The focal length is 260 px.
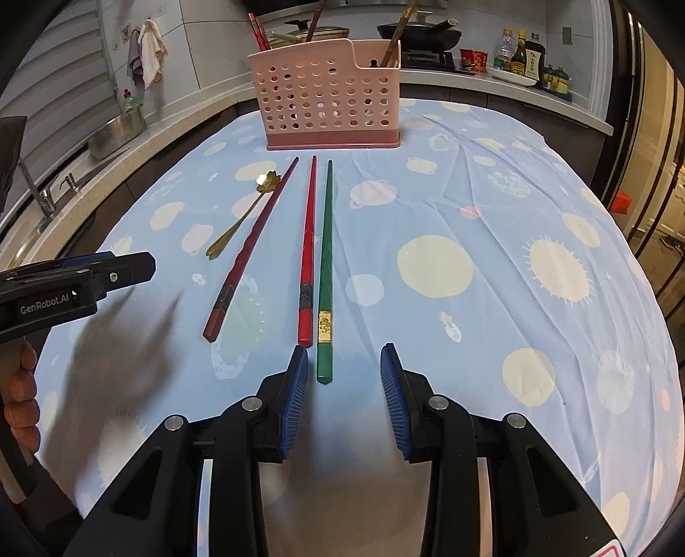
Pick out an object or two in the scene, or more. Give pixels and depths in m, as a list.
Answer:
- green stick (326, 266): 0.174 m

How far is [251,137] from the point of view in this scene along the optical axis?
37.9 cm

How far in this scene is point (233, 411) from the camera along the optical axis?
0.240 feet

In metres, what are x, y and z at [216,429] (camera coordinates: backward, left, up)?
(-0.064, 0.038, -0.042)

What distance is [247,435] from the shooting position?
6.4 centimetres

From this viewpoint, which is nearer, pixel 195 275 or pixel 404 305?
pixel 404 305

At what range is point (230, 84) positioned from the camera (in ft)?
2.516

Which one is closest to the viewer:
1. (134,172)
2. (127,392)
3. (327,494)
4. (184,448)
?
(184,448)

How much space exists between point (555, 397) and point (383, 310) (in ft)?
0.374

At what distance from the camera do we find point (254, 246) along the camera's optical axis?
195 mm

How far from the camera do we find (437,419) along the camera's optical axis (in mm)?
72

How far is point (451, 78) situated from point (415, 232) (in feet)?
2.267

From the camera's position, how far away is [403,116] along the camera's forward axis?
38.2 centimetres

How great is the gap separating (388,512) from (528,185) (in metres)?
0.315

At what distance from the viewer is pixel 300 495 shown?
9.1cm

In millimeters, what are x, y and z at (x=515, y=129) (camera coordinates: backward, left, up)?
(-365, -330, 307)

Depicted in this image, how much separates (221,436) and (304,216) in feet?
0.598

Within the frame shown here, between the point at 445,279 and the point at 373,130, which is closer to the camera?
the point at 445,279
